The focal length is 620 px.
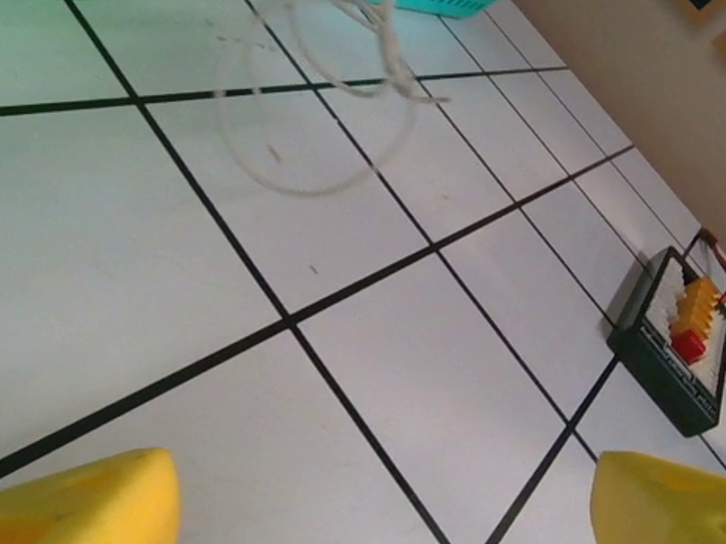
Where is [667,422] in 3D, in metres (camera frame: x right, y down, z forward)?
(0.161, 0.080, 0.325)

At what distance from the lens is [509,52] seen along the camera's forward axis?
1.697 feet

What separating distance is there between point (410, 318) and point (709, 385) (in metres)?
0.200

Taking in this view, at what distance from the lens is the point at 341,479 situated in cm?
19.0

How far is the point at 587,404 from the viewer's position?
29.1cm

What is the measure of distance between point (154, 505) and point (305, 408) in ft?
0.361

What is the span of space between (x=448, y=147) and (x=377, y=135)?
0.057m

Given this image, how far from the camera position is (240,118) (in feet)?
0.841

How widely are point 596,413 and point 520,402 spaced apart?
0.055 m

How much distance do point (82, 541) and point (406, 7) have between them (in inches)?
16.38

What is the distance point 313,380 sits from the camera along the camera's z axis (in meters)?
0.204

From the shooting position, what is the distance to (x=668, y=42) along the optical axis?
605 mm

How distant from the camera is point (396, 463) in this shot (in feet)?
0.672

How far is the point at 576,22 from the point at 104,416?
0.647 meters

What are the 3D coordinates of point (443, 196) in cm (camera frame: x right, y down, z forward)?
(4.2, -3.9, 31.9)

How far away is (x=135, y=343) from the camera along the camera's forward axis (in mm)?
174

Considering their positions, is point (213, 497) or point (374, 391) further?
point (374, 391)

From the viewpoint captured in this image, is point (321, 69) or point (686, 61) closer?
point (321, 69)

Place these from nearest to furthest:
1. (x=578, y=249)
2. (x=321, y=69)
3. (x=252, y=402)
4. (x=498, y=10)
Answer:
(x=252, y=402)
(x=321, y=69)
(x=578, y=249)
(x=498, y=10)

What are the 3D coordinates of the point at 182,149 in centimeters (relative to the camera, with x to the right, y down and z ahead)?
(-6.6, -4.5, 22.7)

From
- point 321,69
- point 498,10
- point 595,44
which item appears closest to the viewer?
point 321,69

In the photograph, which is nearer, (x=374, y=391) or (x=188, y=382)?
(x=188, y=382)

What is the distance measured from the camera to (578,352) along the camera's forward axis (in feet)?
1.024
